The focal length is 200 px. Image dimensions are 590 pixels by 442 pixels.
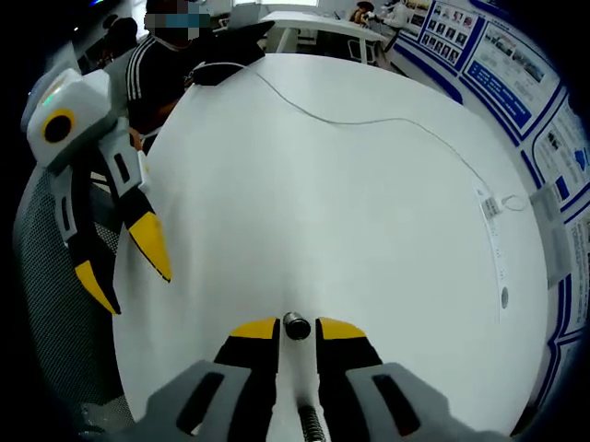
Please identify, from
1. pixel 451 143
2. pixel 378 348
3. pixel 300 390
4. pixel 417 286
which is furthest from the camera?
pixel 451 143

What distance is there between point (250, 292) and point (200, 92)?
38.6 centimetres

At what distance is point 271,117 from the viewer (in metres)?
0.258

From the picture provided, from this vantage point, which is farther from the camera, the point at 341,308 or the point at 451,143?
the point at 451,143

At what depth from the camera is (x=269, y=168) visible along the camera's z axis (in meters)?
0.219

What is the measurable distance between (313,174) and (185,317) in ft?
0.678

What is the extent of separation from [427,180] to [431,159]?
0.208 feet

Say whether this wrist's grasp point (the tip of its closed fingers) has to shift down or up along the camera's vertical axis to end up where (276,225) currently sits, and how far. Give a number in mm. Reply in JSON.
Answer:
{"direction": "up", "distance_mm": 64}

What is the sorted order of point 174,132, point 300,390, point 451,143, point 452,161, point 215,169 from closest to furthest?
point 300,390, point 215,169, point 174,132, point 452,161, point 451,143

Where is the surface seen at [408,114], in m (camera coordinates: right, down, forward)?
(0.234, -0.240, 0.316)

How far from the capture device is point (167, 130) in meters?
0.239

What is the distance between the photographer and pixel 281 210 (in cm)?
20.0

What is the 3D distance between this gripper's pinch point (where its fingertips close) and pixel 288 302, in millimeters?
43

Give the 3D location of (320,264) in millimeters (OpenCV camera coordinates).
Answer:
(20, 36, 182)

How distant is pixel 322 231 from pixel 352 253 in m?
0.038

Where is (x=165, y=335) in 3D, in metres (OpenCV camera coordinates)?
(-0.132, 0.108, 0.137)

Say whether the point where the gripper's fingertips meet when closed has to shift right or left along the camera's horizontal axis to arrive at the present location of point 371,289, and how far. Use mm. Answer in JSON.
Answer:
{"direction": "right", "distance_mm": 68}

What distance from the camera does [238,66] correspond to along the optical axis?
0.324 metres

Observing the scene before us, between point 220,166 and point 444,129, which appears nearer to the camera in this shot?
point 220,166

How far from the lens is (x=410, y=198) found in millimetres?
225

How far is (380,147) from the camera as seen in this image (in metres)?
0.255

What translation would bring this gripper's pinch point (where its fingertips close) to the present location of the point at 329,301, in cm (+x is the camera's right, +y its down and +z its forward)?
(2.4, 0.7, 4.4)

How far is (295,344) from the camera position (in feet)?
0.496

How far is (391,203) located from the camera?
217mm

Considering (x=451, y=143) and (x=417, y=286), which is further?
(x=451, y=143)

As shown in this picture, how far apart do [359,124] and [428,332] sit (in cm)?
30.9

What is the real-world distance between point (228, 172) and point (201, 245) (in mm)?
91
